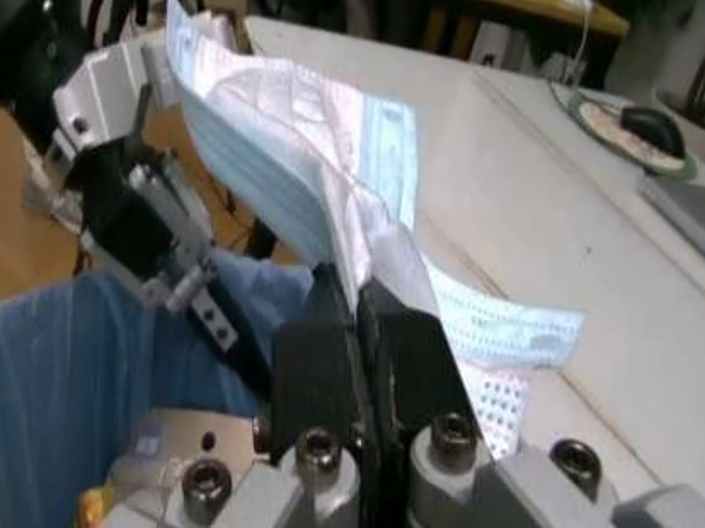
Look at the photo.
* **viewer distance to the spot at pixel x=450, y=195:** 65.0 cm
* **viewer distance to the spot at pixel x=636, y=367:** 52.9 cm
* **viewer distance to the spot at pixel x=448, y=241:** 57.7 cm
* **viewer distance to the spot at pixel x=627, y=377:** 51.4 cm
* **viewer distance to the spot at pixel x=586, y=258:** 64.5 cm
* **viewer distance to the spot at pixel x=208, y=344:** 31.2 cm
